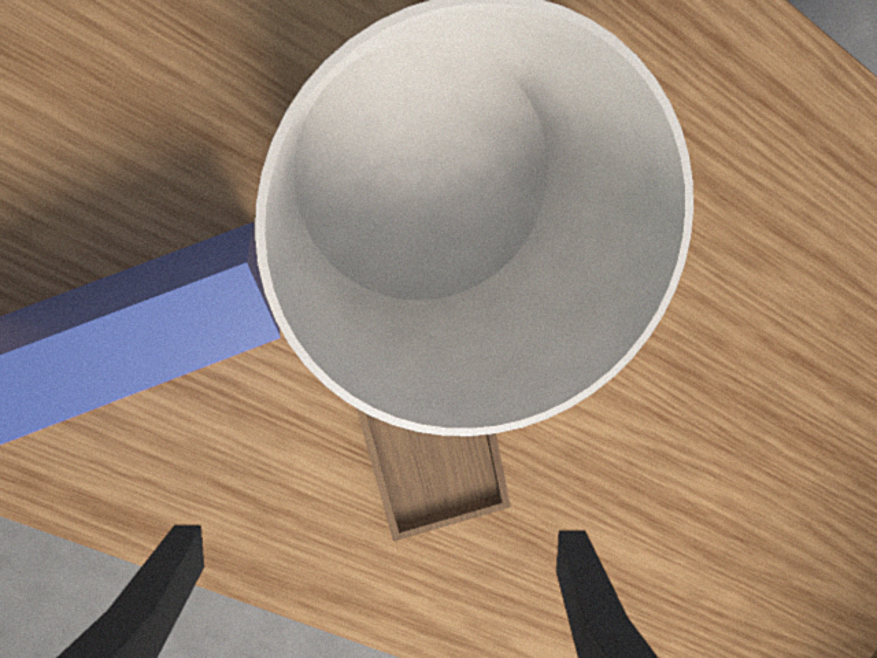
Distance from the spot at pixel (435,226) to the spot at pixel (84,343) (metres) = 0.237 m
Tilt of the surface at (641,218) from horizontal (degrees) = 86°
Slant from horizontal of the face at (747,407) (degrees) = 0°
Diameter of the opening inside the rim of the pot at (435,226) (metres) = 0.205 m
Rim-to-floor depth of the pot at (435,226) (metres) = 0.171 m
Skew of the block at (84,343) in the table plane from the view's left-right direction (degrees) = 19°
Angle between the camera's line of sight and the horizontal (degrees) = 67°
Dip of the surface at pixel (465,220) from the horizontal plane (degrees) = 0°
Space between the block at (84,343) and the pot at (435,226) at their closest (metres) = 0.016 m
